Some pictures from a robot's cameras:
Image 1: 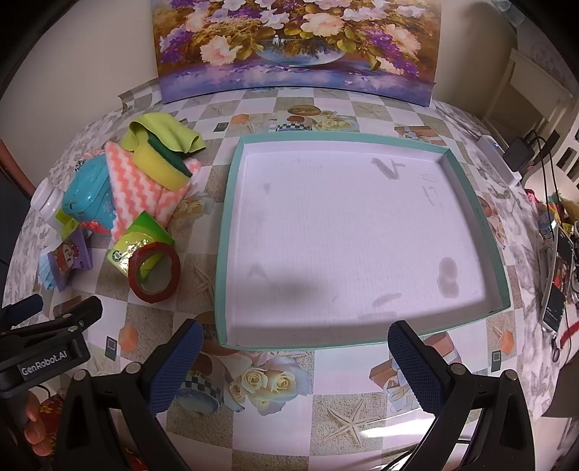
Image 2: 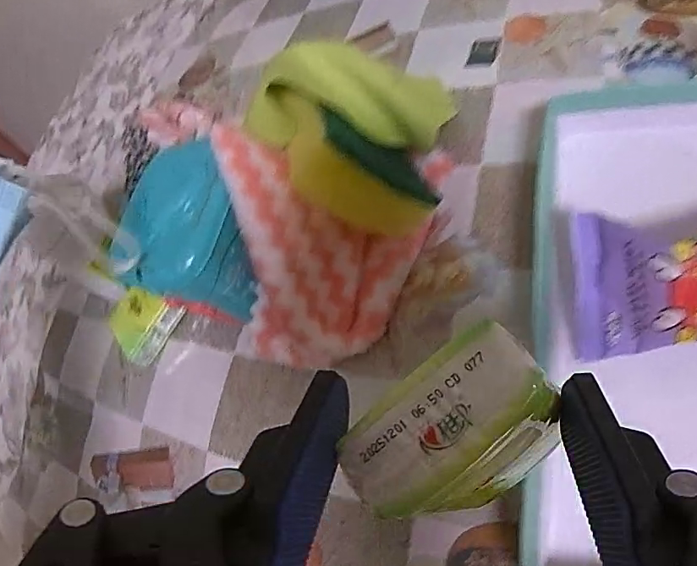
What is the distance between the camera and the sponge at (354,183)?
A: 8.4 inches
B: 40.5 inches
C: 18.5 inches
A
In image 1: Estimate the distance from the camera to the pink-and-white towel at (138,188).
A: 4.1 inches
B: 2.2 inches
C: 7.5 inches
C
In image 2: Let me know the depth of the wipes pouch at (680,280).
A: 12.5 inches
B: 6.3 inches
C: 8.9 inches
B
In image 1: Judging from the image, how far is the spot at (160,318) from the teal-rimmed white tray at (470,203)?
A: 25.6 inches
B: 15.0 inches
B
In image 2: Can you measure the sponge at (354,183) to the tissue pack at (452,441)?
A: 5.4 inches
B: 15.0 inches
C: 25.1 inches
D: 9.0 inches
A
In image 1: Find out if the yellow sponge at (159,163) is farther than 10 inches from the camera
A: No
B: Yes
A
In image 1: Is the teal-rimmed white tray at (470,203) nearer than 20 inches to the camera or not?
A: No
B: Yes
B
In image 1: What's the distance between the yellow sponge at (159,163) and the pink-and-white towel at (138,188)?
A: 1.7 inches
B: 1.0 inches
A
